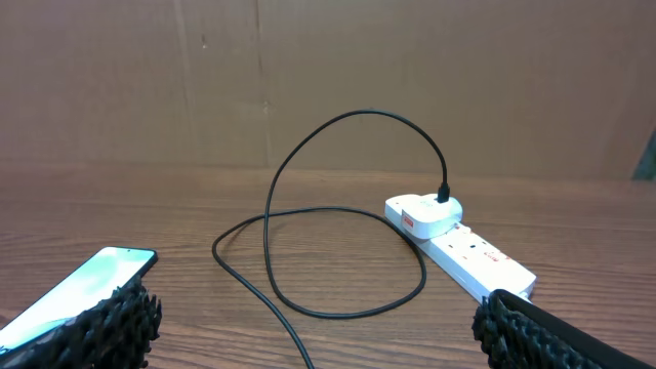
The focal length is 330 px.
The side offset from the fingertips to the white adapter at column 484, row 271 works out to 161 millimeters right.
For the fingers to line up with the phone, the hand should shift 238 millimeters left.
The fingertips would come level with the phone after a forward move of 233 millimeters.
The distance from the camera to the white adapter at column 484, row 271 is 337 millimeters.
